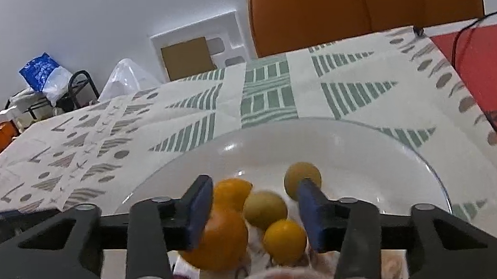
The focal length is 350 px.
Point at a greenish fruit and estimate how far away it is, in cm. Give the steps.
Location: (266, 207)
Endpoints: (246, 220), (281, 196)
Size in the image = √((281 − 246)² + (220 − 196)²) = 42 px
Actual size ≈ 2.5 cm
Depth = focal length × actual size / size in the image = 350 × 2.5 / 42 = 20.8 cm
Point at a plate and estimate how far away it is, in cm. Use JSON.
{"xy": [386, 156], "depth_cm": 19.8}
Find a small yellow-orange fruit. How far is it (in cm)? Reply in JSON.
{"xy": [284, 240], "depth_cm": 17.9}
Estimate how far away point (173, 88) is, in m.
0.481
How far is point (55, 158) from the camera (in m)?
0.408
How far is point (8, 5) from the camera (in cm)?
168.6
